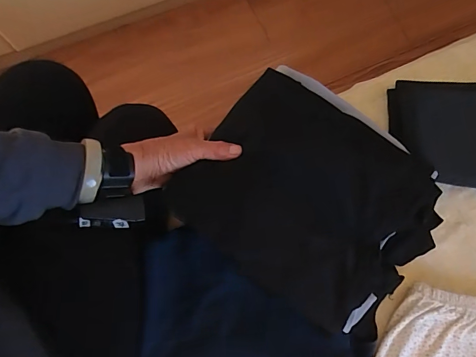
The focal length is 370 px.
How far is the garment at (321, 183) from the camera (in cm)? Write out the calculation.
Edges: (217, 127), (402, 280)
True span ≈ 31.5 cm
Span in pixels = √((402 - 217)² + (280 - 127)²) = 240 px
Depth = focal length · true span / span in pixels = 370 · 31.5 / 240 = 48.6 cm
